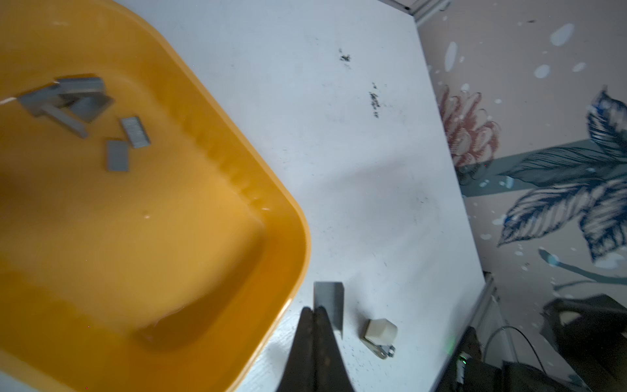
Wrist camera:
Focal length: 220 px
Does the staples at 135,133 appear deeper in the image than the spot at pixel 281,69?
no
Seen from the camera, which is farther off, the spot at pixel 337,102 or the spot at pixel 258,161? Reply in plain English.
The spot at pixel 337,102, it's more distant.
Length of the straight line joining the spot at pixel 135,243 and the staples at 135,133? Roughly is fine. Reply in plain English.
Approximately 0.09m.
